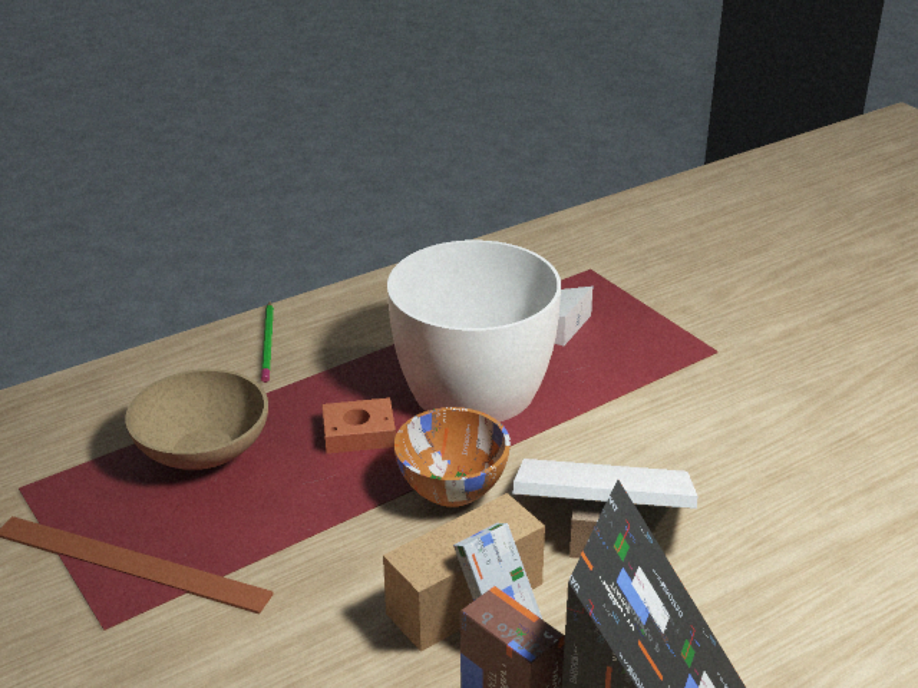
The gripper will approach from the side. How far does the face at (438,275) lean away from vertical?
4 deg

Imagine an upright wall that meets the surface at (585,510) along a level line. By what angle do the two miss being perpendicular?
0 deg

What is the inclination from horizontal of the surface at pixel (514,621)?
0 deg

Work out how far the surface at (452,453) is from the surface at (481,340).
0.106 m

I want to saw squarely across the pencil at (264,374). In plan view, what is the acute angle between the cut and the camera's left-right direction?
5 deg

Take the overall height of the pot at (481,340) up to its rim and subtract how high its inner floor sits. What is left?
0.118 m

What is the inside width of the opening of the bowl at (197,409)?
0.118 m

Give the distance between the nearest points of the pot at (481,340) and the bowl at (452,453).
0.027 m

